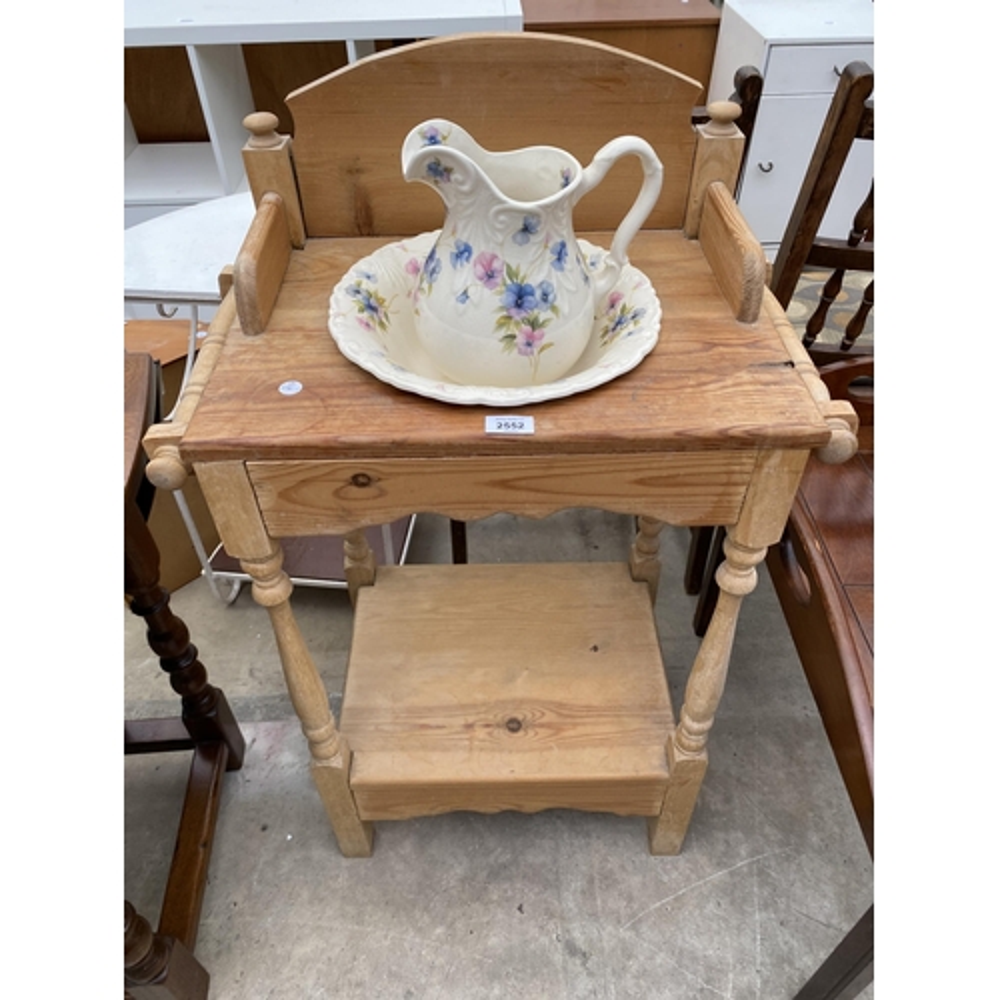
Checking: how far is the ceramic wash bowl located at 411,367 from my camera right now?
110.3 cm

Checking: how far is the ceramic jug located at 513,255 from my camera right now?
98.3 cm

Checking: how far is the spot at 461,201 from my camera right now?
97.1 cm

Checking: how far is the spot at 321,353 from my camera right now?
106.0 cm

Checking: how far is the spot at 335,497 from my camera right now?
102.3 cm

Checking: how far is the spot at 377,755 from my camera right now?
136.8 cm

